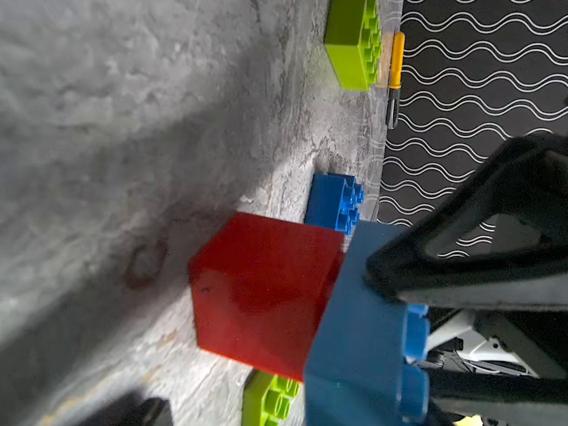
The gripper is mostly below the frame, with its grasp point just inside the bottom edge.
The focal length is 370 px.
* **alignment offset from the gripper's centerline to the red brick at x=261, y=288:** 0.008 m to the left, 0.025 m up.
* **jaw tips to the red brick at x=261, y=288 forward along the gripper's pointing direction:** 0.018 m.
